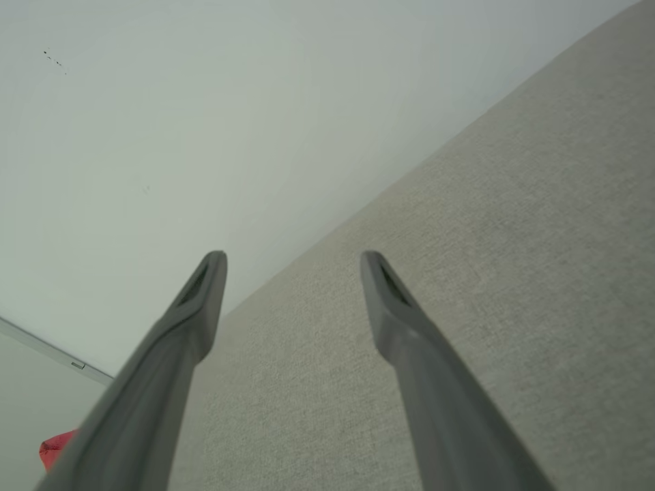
So how far away from us is pixel (127, 155) in this picture? Measure in inches. Digits only. Answer: 23.4
So how far away from us is pixel (173, 146) in this picture? Measure in inches. Digits only. Answer: 23.2
So how far away from us is pixel (114, 165) in this picture? Measure in inches. Digits only. Answer: 23.8
So how far away from us is pixel (28, 346) in this picture? Measure in inches. Digits only. Answer: 33.1
So how far away from us is pixel (652, 304) in this picture? Measure in inches. Digits only. Answer: 6.9
So how far away from us is pixel (23, 249) in this picture? Measure in inches. Digits only. Answer: 27.6
distance camera pixel (266, 297)
Measure in inches. Digits only. Answer: 19.5
Straight-line distance, pixel (23, 249) to pixel (652, 304)? Measure in inches. Digits only. Answer: 40.6
